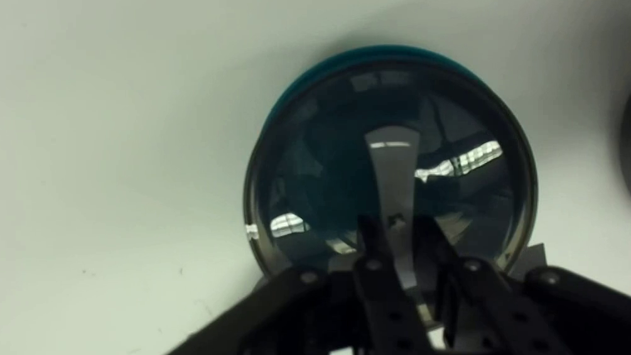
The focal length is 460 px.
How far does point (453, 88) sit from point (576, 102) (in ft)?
0.226

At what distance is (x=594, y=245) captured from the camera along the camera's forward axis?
212 mm

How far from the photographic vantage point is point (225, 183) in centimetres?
23.5

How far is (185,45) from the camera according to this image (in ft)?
0.731

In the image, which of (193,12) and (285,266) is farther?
(193,12)

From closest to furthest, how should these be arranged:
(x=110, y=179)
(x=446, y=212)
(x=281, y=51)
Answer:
(x=446, y=212), (x=281, y=51), (x=110, y=179)

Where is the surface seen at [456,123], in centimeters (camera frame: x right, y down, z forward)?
(5.2, -2.0, 17.1)

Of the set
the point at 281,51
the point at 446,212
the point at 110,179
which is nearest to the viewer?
the point at 446,212

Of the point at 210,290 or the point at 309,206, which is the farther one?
the point at 210,290

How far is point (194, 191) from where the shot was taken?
0.239 metres

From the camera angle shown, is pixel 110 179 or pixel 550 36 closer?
pixel 550 36

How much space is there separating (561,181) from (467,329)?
0.126 m

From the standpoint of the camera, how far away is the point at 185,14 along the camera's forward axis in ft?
0.720

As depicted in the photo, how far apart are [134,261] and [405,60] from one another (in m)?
0.182

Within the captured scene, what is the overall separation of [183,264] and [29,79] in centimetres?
12.6

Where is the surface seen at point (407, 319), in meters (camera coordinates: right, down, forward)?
(0.019, 0.030, 0.096)

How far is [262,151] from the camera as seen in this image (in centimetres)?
17.9

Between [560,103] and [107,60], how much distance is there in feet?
0.703

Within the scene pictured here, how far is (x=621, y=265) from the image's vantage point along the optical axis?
0.695 feet

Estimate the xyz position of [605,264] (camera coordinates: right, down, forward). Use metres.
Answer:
(0.133, 0.040, 0.213)

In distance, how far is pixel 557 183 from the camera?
0.209 m

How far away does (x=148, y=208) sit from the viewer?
9.69 inches

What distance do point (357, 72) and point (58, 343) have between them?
24.6 centimetres
